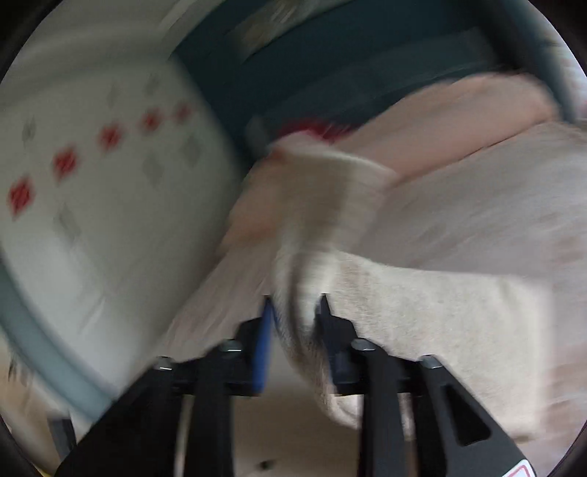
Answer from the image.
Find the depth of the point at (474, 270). roughly 0.26 meters
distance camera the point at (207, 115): roughly 1.74 meters
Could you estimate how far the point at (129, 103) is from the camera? roughly 1.12 meters
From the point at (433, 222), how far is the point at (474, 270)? roughly 0.17 meters
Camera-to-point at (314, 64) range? roughly 1.20 meters
